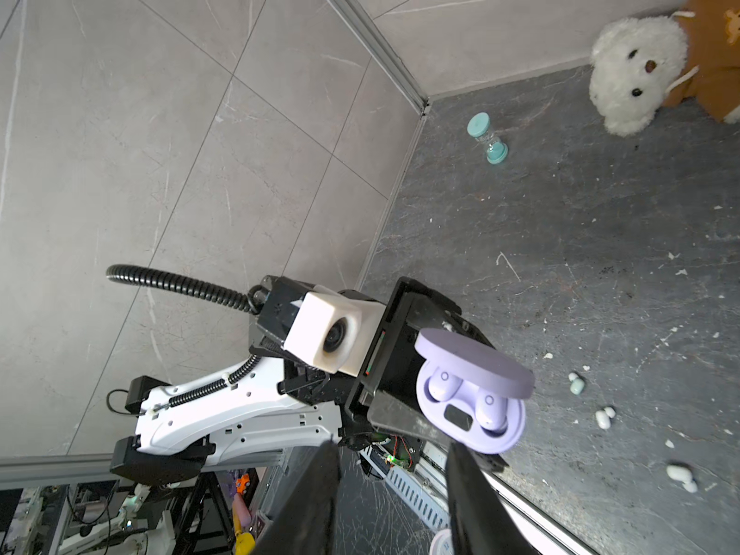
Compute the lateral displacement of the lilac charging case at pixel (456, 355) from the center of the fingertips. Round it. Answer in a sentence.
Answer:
The off-center distance of the lilac charging case from the gripper centerline is 0.03m to the right.
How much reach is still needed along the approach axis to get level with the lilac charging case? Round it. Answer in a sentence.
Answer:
Ignoring sideways offset, the lilac charging case is ahead of the fingertips along the gripper's axis by 0.05m.
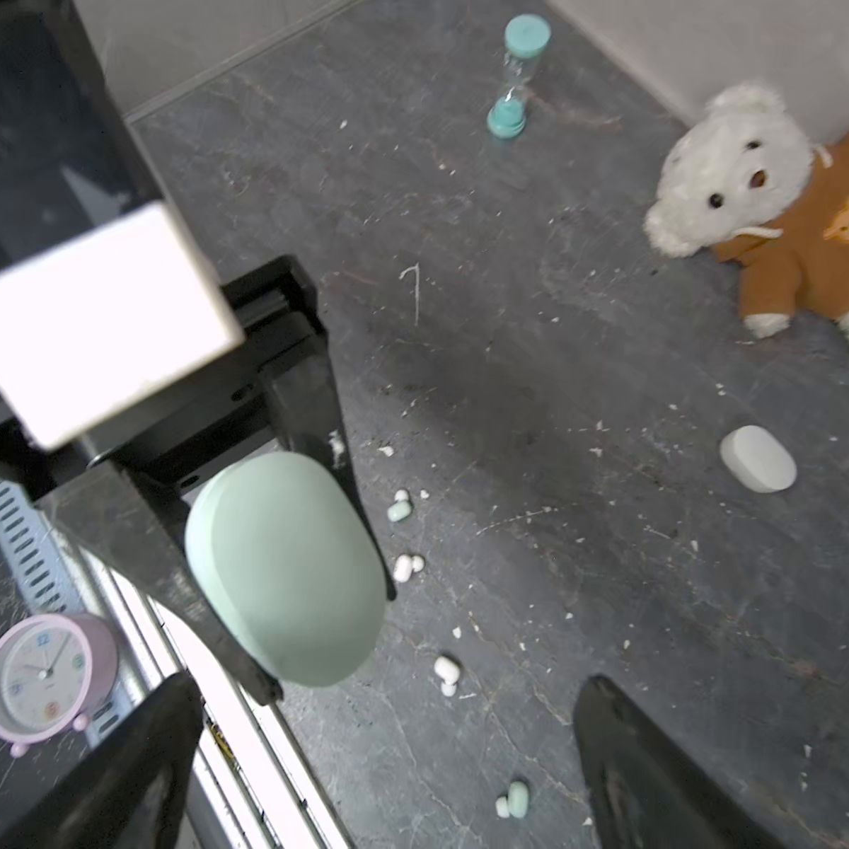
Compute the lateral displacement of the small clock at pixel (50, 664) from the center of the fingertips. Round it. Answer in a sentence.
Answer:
The off-center distance of the small clock at pixel (50, 664) from the gripper centerline is 0.26m to the left.
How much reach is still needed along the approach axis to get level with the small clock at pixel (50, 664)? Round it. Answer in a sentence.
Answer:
Ignoring sideways offset, the small clock at pixel (50, 664) is ahead of the fingertips along the gripper's axis by 0.19m.
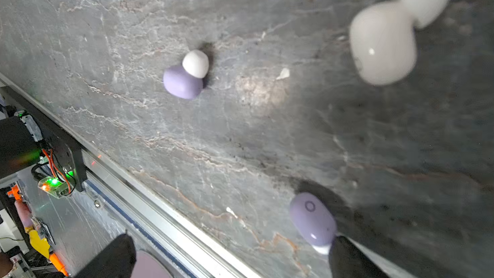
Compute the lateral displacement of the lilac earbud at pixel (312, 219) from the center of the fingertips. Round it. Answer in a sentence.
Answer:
The off-center distance of the lilac earbud at pixel (312, 219) from the gripper centerline is 0.04m to the right.
